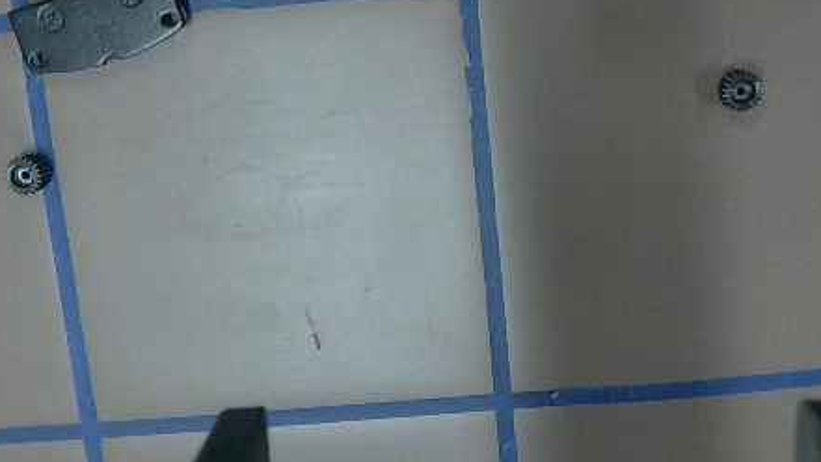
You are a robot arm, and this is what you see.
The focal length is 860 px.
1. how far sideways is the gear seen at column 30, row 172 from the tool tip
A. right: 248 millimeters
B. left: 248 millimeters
B
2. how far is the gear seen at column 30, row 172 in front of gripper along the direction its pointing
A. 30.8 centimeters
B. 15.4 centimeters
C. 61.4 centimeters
A
